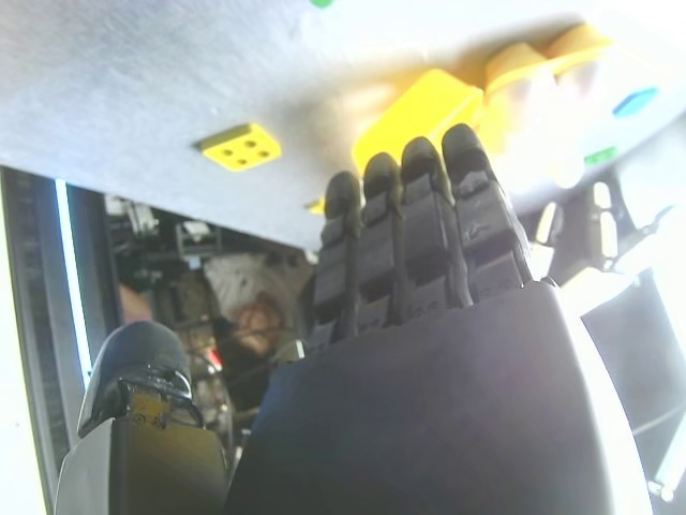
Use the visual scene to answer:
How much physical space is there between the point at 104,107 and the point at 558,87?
25.1 centimetres

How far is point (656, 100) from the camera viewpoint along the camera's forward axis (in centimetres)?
34.4

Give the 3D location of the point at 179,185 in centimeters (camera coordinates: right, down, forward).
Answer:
(-14.8, -7.0, 27.9)

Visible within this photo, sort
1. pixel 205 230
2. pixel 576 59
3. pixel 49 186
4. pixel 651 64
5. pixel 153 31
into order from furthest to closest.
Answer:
pixel 205 230 > pixel 49 186 > pixel 651 64 > pixel 576 59 > pixel 153 31

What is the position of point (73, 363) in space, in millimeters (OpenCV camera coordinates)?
(-310, 94, 367)

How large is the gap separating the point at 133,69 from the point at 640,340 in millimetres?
708

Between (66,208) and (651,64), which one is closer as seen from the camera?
(651,64)

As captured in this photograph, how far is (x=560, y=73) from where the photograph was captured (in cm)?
20.5

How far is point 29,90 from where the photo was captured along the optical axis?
154mm

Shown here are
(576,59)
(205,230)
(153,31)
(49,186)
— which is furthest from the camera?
(205,230)

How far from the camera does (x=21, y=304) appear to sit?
0.334 metres

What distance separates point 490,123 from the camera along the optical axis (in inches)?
9.31

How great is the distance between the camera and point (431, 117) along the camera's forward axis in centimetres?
20.0

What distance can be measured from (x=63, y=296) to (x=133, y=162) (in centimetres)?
24.6

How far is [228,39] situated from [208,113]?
5.6cm

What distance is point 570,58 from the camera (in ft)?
0.648

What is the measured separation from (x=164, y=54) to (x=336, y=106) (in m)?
0.101

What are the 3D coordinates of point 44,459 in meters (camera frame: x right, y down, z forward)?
(-0.300, 0.173, 0.318)

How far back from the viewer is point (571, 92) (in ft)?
0.681

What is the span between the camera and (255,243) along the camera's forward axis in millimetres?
1130

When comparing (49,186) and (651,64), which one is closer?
(651,64)

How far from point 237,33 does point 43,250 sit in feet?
1.193
